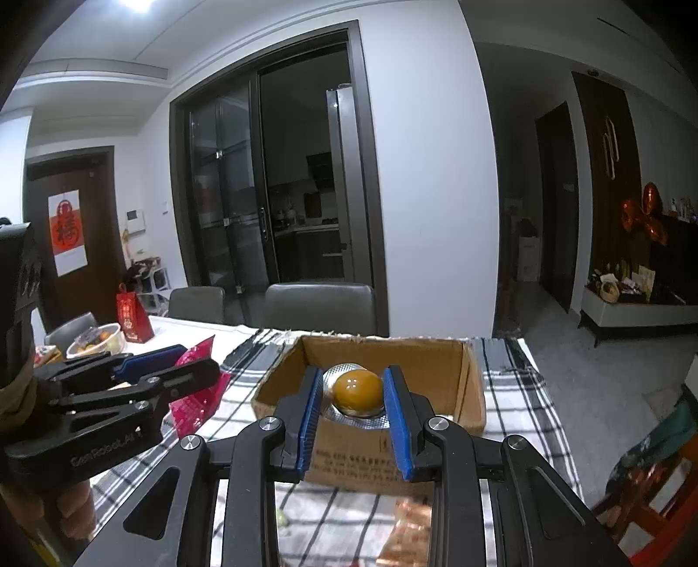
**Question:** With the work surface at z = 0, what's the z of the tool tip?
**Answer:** roughly 0.242m

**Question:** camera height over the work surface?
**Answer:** roughly 0.322m

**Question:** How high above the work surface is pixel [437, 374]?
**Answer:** roughly 0.098m

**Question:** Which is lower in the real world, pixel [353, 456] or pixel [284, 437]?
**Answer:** pixel [353, 456]

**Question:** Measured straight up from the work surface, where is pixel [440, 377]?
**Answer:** roughly 0.093m

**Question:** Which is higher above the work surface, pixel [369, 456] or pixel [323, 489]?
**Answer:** pixel [369, 456]

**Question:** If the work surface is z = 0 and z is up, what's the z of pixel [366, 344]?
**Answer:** roughly 0.144m

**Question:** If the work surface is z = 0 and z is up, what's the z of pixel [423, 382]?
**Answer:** roughly 0.083m

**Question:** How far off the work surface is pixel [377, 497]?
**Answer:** roughly 0.000m

